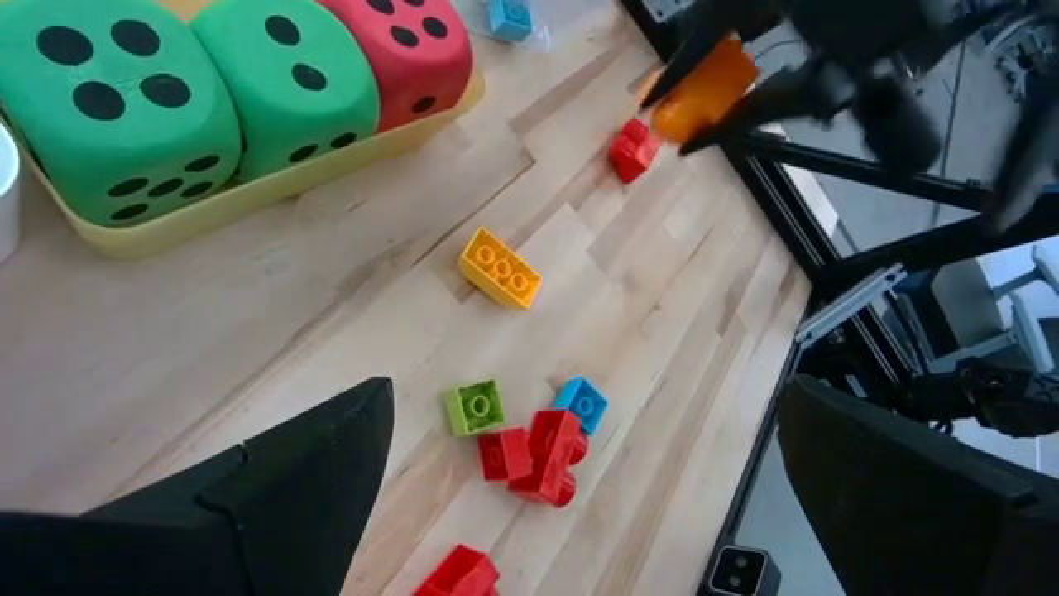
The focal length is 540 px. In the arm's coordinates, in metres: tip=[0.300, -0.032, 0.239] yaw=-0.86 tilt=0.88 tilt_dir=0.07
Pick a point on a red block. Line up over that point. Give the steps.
Red block: at (502, 446)
Going straight down, the gripper lands at: (295, 449)
Offset right in the picture ~ 0.122 m
Offset up in the picture ~ 0.005 m
Picture right, in the arm's axes = (cos(yaw), sin(yaw)) = (cos(-0.86), sin(-0.86)) = (0.652, -0.758)
Picture up, in the arm's axes = (-sin(yaw), cos(yaw)) = (0.758, 0.652)
Move = offset right * picture right + offset up * picture up = 0.122 * (0.652, -0.758) + 0.005 * (0.758, 0.652) = (0.083, -0.089) m
Goal = tip + move = (0.300, -0.032) + (0.083, -0.089) = (0.383, -0.121) m
Distance to move = sqrt(0.083**2 + (-0.089)**2) = 0.122 m
Lined up already (within 0.02 m)? 0.122 >= 0.02, so no
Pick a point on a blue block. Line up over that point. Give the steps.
Blue block: at (583, 399)
Going straight down, the gripper lands at: (295, 449)
Offset right in the picture ~ 0.197 m
Offset up in the picture ~ 0.042 m
Picture right, in the arm's axes = (cos(yaw), sin(yaw)) = (cos(-0.86), sin(-0.86)) = (0.652, -0.758)
Picture up, in the arm's axes = (-sin(yaw), cos(yaw)) = (0.758, 0.652)
Move = offset right * picture right + offset up * picture up = 0.197 * (0.652, -0.758) + 0.042 * (0.758, 0.652) = (0.160, -0.122) m
Goal = tip + move = (0.300, -0.032) + (0.160, -0.122) = (0.460, -0.154) m
Distance to move = sqrt(0.160**2 + (-0.122)**2) = 0.201 m
Lined up already (within 0.02 m)? 0.201 >= 0.02, so no
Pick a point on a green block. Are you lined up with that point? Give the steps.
Green block: at (282, 47)
Going straight down, the gripper lands at: (295, 449)
Offset right in the picture ~ -0.051 m
Offset up in the picture ~ 0.194 m
Picture right, in the arm's axes = (cos(yaw), sin(yaw)) = (cos(-0.86), sin(-0.86)) = (0.652, -0.758)
Picture up, in the arm's axes = (-sin(yaw), cos(yaw)) = (0.758, 0.652)
Move = offset right * picture right + offset up * picture up = -0.051 * (0.652, -0.758) + 0.194 * (0.758, 0.652) = (0.114, 0.165) m
Goal = tip + move = (0.300, -0.032) + (0.114, 0.165) = (0.414, 0.133) m
Distance to move = sqrt(0.114**2 + 0.165**2) = 0.201 m
Lined up (within 0.02 m)? 0.201 >= 0.02, so no
